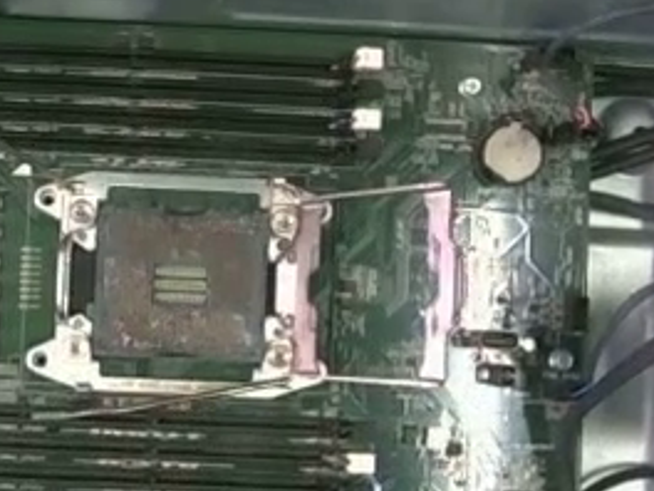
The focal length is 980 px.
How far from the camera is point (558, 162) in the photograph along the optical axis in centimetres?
36.8

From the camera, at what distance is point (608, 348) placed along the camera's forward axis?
379 mm

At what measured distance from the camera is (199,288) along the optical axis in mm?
336

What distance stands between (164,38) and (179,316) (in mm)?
98

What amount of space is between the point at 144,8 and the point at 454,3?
0.334 feet

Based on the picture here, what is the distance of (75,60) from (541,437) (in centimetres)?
21.0

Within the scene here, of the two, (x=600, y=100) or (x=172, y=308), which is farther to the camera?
(x=600, y=100)

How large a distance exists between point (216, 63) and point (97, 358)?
0.111 m

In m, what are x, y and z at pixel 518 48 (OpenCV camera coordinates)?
(0.066, -0.069, 0.370)

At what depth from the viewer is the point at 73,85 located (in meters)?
0.334

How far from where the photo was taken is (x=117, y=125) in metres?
0.337

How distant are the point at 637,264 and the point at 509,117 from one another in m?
0.077

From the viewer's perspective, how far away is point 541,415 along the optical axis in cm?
35.8

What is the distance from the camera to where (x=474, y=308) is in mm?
358

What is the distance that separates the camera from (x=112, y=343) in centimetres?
32.8

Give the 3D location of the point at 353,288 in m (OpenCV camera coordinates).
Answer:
(0.008, 0.015, 0.349)

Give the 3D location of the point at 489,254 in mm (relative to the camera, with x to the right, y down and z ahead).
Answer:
(56, 4, 360)

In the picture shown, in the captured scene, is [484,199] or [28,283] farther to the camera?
[484,199]

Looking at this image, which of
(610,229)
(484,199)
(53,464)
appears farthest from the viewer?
(610,229)

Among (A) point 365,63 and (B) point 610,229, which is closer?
(A) point 365,63

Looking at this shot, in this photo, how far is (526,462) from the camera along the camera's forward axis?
0.356 m

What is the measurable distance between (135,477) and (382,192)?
131 mm

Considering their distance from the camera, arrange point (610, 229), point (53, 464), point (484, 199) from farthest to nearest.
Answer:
point (610, 229) > point (484, 199) > point (53, 464)
